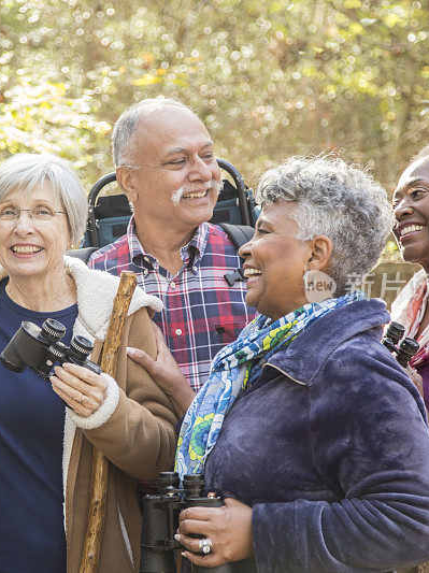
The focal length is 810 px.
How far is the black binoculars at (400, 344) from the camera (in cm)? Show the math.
Edges: (386, 327), (413, 358)
True size: about 13.3 cm
Size in pixels = sqrt((413 - 386)^2 + (358 - 327)^2) = 41 px
Depth = focal length * true size / size in pixels = 810 * 13.3 / 41 = 262.8 cm
